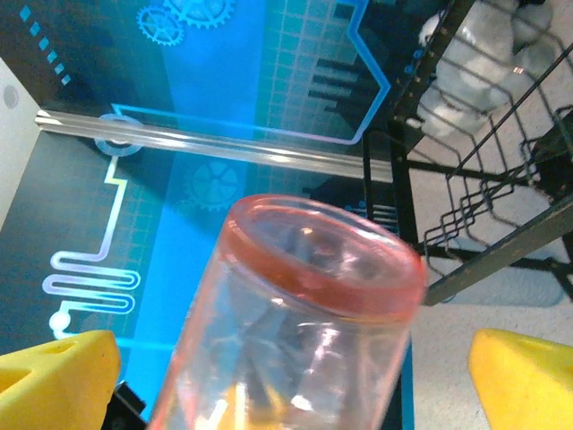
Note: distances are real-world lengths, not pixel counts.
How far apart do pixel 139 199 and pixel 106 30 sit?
370 millimetres

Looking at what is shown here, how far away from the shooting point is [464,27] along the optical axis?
0.47 m

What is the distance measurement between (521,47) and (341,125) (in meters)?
0.39

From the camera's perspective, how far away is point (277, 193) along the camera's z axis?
2.997 feet

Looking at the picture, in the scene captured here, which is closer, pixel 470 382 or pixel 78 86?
pixel 470 382

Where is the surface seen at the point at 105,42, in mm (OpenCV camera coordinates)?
(-347, -334, 659)

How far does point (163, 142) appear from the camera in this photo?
35.22 inches

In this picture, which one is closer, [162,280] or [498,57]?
[498,57]

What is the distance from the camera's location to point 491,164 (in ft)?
1.88

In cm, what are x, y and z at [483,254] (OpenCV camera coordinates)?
(10.7, 2.0, 18.9)

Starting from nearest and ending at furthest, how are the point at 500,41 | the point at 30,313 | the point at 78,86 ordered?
the point at 500,41 < the point at 30,313 < the point at 78,86

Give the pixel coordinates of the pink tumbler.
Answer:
(314,296)

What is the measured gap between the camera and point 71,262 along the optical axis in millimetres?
779

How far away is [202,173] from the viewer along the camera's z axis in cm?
90.2

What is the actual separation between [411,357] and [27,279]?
2.794 ft

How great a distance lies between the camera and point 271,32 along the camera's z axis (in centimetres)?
60.6

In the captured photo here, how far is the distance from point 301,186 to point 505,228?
512mm

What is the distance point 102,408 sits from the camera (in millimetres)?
88
